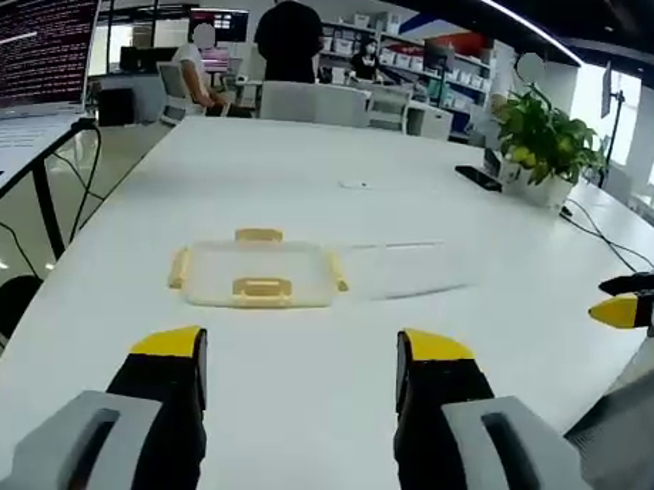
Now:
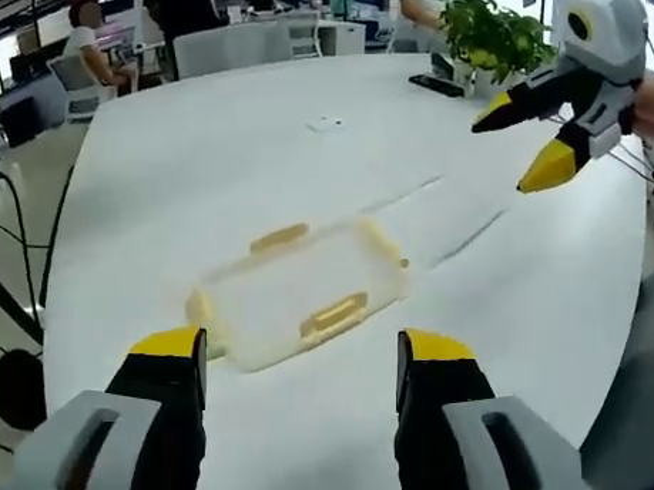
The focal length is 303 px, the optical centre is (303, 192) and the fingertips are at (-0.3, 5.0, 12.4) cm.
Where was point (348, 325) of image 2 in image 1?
[272, 303]
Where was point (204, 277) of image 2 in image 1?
[196, 245]
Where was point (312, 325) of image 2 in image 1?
[243, 287]
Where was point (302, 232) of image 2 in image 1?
[277, 238]
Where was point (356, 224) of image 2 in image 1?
[326, 251]
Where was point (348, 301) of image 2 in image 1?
[274, 281]
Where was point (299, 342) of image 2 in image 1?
[231, 297]
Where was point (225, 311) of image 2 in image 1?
[198, 267]
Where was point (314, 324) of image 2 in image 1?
[244, 286]
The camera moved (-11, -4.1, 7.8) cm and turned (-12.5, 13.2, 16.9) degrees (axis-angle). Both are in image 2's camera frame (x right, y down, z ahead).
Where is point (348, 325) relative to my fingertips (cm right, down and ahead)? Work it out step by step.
In image 1: (272, 303)
Lens distortion: small
Without the rotation = (272, 303) rotated by (12.5, -13.2, -16.9) degrees = (227, 250)
Parallax in x = 227 - 348 = -121 px
Pixels from centre = 227 - 303 = -76 px
Depth = (focal length * move right - pixels from centre * move ahead) / parallax = (303 * (-11) - (-76) * 7.8) / (-121) = (-3333 - (-592.8)) / (-121) = -2740.2 / (-121) = 22.6 cm
Right of the camera ~ 3.6 cm
Down from the camera ~ 10.7 cm
Offset = (right, down, depth) - fingertips = (3.6, 10.7, 22.6) - (-0.3, 5.0, 12.4) = (3.9, 5.7, 10.2) cm
Between the fingers? no
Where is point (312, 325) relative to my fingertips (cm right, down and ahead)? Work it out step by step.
In image 1: (243, 287)
Lens distortion: small
Without the rotation = (243, 287) rotated by (12.5, -13.2, -16.9) degrees = (194, 246)
Parallax in x = 194 - 312 = -118 px
Pixels from centre = 194 - 303 = -109 px
Depth = (focal length * move right - pixels from centre * move ahead) / parallax = (303 * (-11) - (-109) * 7.8) / (-118) = (-3333 - (-850.2)) / (-118) = -2482.8 / (-118) = 21.0 cm
Right of the camera ~ 0.7 cm
Down from the camera ~ 9.9 cm
Offset = (right, down, depth) - fingertips = (0.7, 9.9, 21.0) - (-0.3, 5.0, 12.4) = (1.0, 4.9, 8.6) cm
Between the fingers? no
